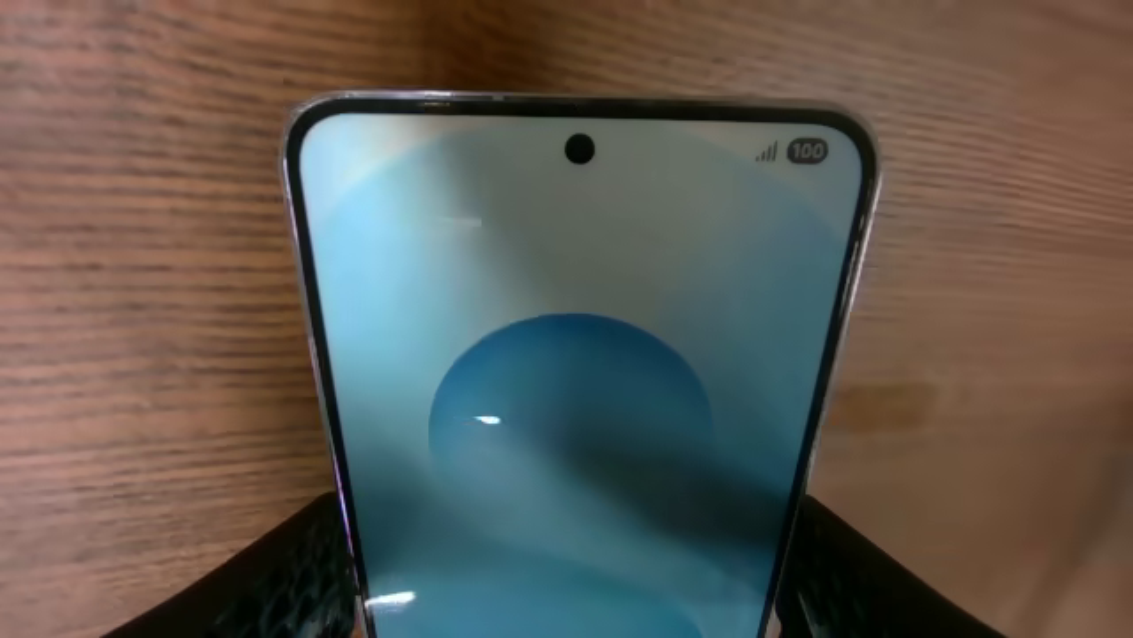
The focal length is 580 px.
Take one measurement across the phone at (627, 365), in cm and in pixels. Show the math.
True size ≈ 6.8 cm
Opposite edges: (316, 365), (832, 365)
Size in pixels = 832 − 316 = 516 px
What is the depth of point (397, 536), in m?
0.084
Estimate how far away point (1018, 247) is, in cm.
15.5
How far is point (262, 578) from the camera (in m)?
0.065
